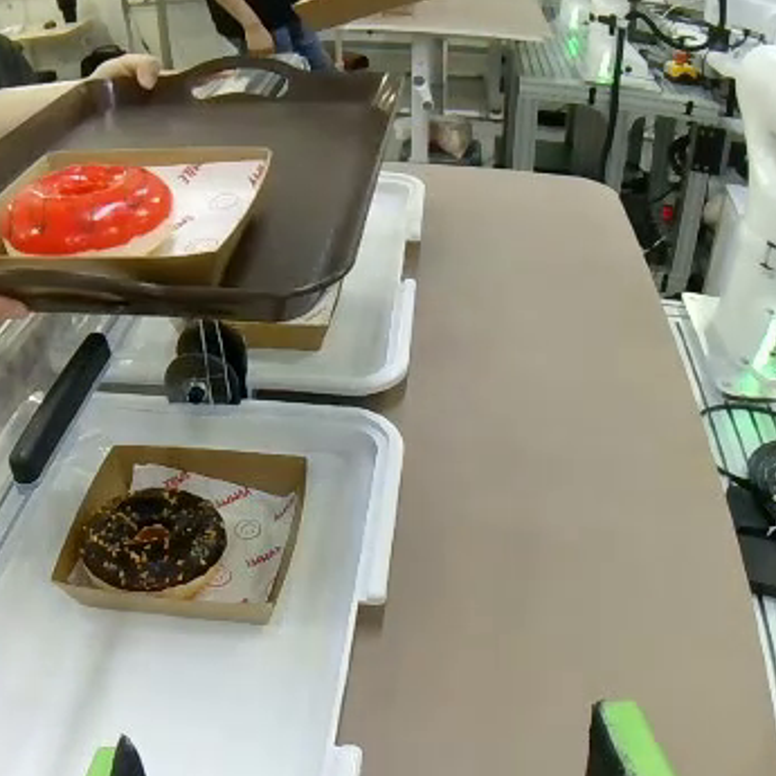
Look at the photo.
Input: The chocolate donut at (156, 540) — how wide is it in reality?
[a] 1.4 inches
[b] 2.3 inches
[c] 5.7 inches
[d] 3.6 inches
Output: d
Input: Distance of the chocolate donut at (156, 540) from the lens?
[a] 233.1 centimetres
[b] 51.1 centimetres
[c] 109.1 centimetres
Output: b
